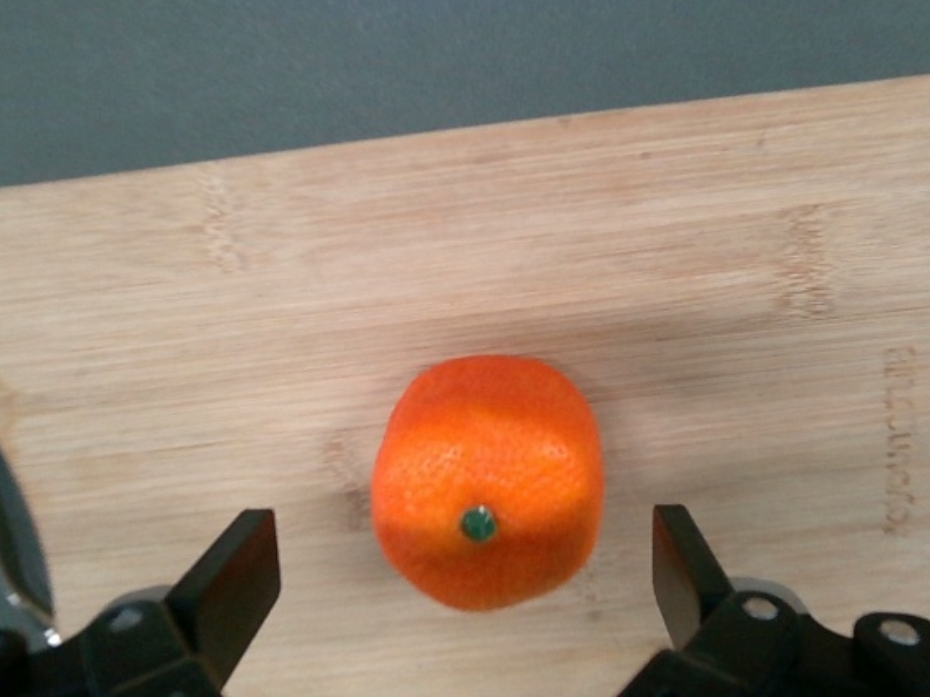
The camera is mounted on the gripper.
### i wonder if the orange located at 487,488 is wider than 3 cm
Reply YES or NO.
YES

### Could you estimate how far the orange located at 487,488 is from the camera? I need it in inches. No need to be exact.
~6 in

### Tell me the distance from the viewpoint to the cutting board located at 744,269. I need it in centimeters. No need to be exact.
~20 cm

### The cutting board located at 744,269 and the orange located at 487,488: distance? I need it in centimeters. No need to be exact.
~11 cm

